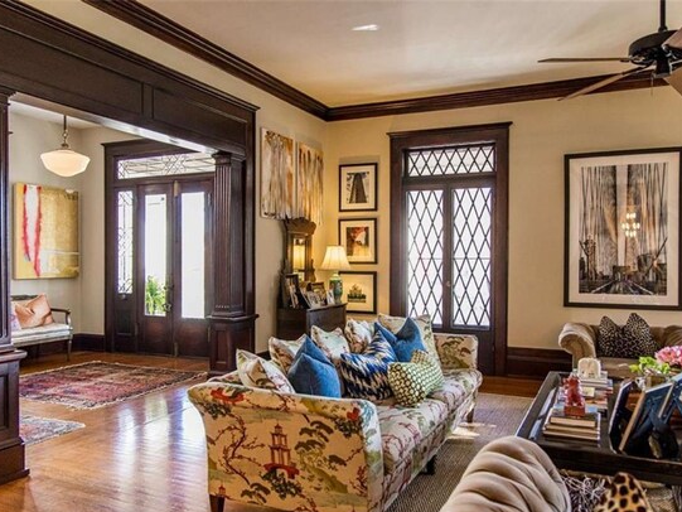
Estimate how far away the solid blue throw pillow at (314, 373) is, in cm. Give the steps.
Edges: (287, 376), (339, 376)
Actual span ≈ 27.0 cm
Span in the image = 339 - 287 = 52 px
Focal length ≈ 540 px
Depth = focal length · actual span / span in the image = 540 · 27.0 / 52 = 280.4 cm
